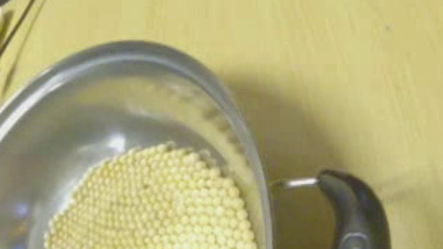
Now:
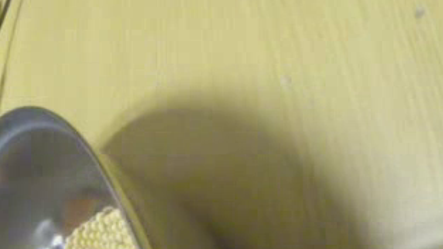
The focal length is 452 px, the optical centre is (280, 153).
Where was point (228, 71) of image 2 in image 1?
[251, 56]
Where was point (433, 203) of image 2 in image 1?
[398, 125]
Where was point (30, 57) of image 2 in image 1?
[47, 53]
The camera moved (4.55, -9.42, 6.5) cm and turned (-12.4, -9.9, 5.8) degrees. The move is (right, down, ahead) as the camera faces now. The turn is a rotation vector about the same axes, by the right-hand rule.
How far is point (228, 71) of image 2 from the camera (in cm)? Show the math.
Same point in image 1: (251, 56)
Lens distortion: too large to triangulate
Depth by eye ≈ 21.6 cm
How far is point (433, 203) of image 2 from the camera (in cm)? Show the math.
Same point in image 1: (398, 125)
Lens distortion: too large to triangulate
Depth by eye ≈ 14.8 cm
